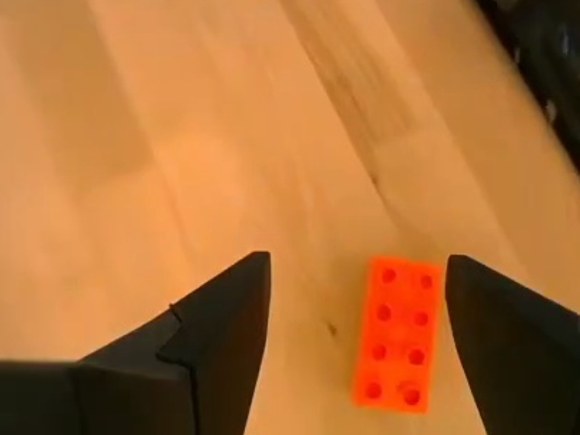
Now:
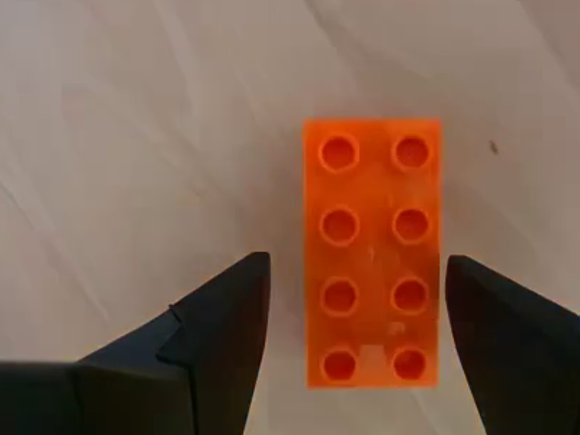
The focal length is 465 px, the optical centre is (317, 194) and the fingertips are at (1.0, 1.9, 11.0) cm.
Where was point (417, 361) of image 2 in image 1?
[416, 395]
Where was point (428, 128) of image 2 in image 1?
[435, 271]
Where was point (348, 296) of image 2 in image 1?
[383, 353]
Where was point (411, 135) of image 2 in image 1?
[426, 274]
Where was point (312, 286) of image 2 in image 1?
[364, 345]
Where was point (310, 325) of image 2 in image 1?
[360, 366]
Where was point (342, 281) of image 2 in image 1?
[381, 344]
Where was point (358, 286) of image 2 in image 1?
[389, 348]
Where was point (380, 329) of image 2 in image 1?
[397, 374]
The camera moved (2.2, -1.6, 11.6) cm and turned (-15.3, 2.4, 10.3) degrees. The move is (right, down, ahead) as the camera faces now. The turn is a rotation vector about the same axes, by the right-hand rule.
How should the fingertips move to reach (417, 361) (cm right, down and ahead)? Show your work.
Match in image 1: (416, 395)
Lens distortion: small
Without the rotation = (416, 395) rotated by (15.3, -2.4, -10.3) degrees = (411, 242)
Shift in y = 242 - 361 = -119 px
Pixels from centre = 242 - 194 = 48 px
Depth = (focal length × move down - pixels from centre × move ahead) / shift = (465 × (-1.6) - 48 × 11.6) / (-119) = (-744 - 556.8) / (-119) = -1300.8 / (-119) = 10.9 cm
Right of the camera = (x - centre x) × depth / focal length = (417 - 317) × 10.9 / 465 = 2.3 cm
Down from the camera = (y - centre y) × depth / focal length = (361 - 194) × 10.9 / 465 = 3.9 cm
From the fingertips = (right, down, depth) - fingertips = (2.3, 3.9, 10.9) - (1.0, 1.9, 11.0) = (1.3, 2.0, -0.1) cm
Would closing now pinch that exact spot? no
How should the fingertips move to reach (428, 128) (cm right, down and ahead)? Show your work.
Match in image 1: (435, 271)
Lens distortion: small, but the point shifts too little to triangulate reliably
Depth ≈ 10.1 cm
Right of the camera = (x - centre x) × depth / focal length = (428 - 317) × 10.1 / 465 = 2.4 cm
Down from the camera = (y - centre y) × depth / focal length = (128 - 194) × 10.1 / 465 = -1.4 cm
From the fingertips = (right, down, depth) - fingertips = (2.4, -1.4, 10.1) - (1.0, 1.9, 11.0) = (1.4, -3.3, -0.9) cm
Would closing now pinch that exact spot? no
